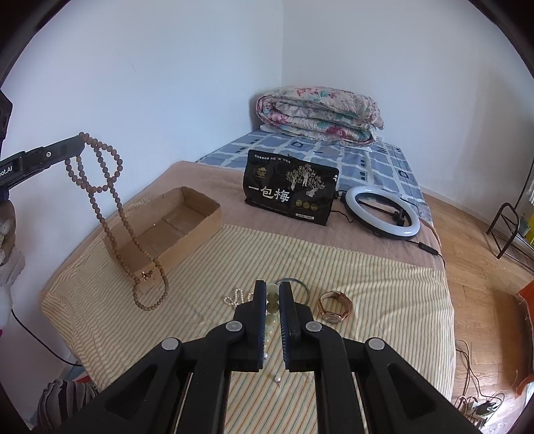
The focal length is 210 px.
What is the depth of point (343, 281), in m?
0.377
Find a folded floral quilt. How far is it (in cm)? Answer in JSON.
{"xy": [317, 114], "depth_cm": 100.3}
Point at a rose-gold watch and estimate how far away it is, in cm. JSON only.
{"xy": [335, 305], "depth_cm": 34.1}
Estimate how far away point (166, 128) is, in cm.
62.8
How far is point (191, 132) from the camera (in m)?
0.762
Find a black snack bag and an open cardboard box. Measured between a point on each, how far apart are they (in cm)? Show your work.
Black snack bag: at (290, 187), depth ≈ 49.6 cm
Open cardboard box: at (197, 207), depth ≈ 51.6 cm
Gap in the image plane ≈ 24.6 cm
Depth gap = 51.6 - 49.6 = 2.0 cm
Total distance = √(gap in the image plane² + depth gap²) = √(24.6² + 2.0²) = 24.7 cm
